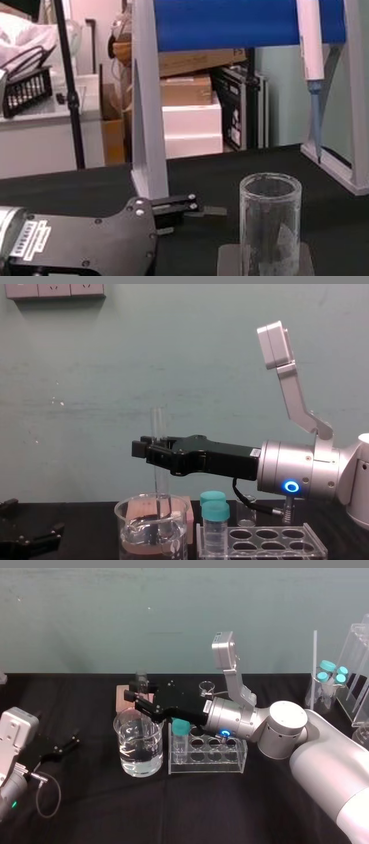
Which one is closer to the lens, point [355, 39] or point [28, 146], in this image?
point [355, 39]
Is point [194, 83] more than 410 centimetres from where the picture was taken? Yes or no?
no
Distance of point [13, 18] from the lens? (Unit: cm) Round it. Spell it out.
one hundred forty-seven centimetres
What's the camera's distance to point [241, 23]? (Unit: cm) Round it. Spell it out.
fifty-seven centimetres
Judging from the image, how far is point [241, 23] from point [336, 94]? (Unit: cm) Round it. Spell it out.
seventy-seven centimetres
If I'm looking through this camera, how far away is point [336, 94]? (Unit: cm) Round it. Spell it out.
one hundred twenty-six centimetres
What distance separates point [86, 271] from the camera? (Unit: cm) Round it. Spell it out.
thirty-three centimetres
